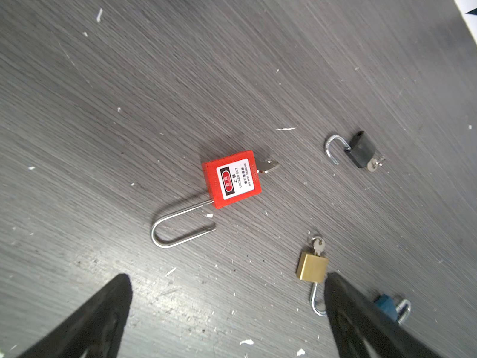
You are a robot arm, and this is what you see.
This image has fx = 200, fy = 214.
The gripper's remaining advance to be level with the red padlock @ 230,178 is 9.4 cm.
